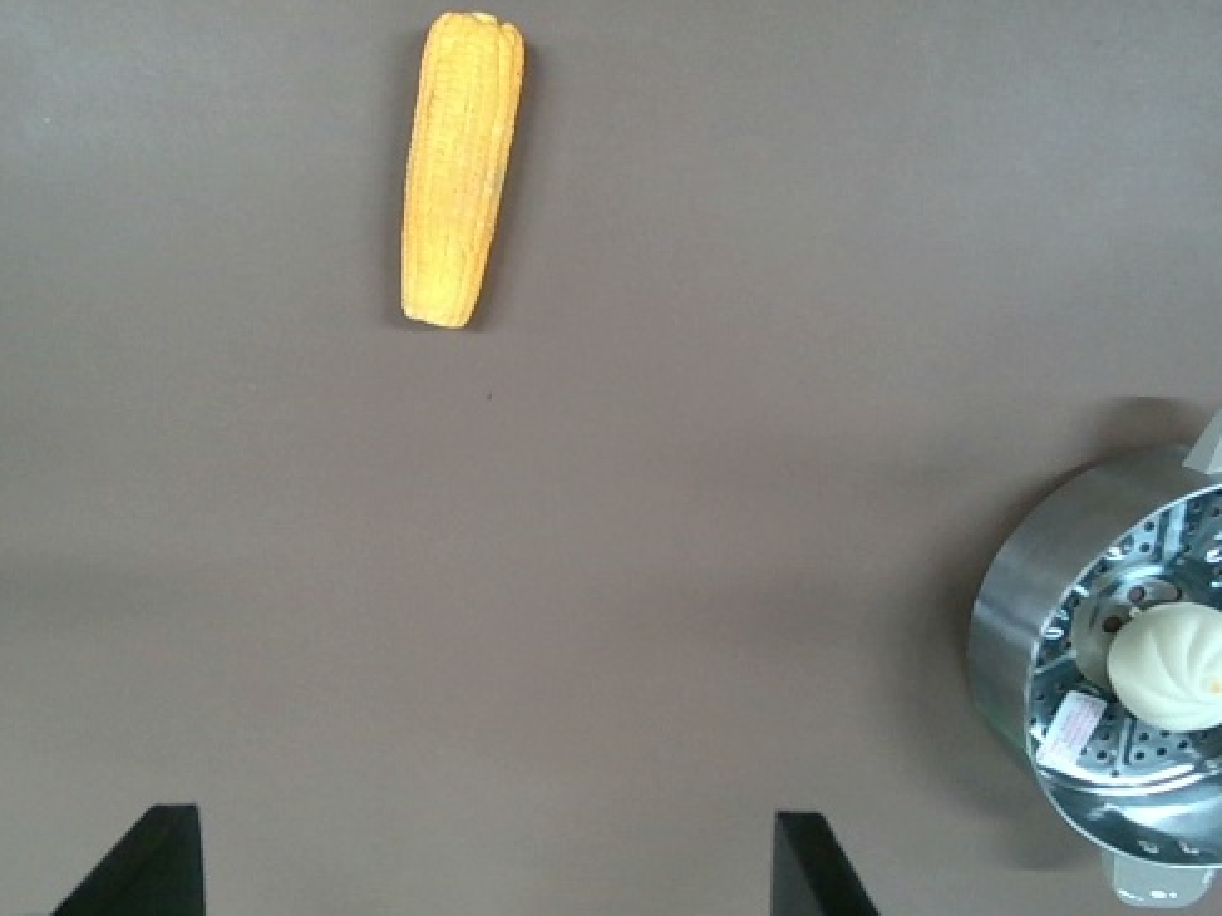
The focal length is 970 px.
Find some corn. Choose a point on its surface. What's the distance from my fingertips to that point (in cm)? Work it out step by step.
Where the fingertips would meet: pixel (497, 834), depth ≈ 16.4 cm
Corn: pixel (472, 61), depth ≈ 46.7 cm
Forward = object depth - fingertip depth = 46.7 - 16.4 = 30.3 cm
Right of the fingertips ≈ -3.2 cm
Down from the fingertips ≈ -26.2 cm
Distance = √(forward² + right² + down²) = √(30.3² + (-3.2)² + (-26.2)²) = 40.2 cm
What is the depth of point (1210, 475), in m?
0.510
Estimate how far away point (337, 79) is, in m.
0.510
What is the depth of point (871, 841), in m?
0.644
